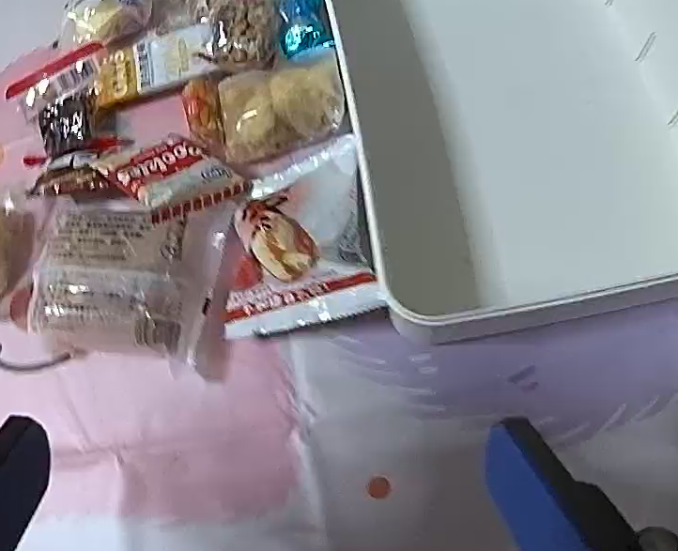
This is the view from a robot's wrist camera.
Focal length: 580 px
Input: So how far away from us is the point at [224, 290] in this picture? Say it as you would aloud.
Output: Thirty-four centimetres
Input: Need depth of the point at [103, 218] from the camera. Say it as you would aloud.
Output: Thirty-two centimetres
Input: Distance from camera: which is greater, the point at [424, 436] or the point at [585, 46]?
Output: The point at [585, 46]
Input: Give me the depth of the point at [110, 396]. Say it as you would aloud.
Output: Thirty-three centimetres
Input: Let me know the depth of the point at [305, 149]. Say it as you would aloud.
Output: Thirty-seven centimetres
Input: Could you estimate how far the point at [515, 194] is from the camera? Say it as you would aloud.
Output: Thirty-five centimetres
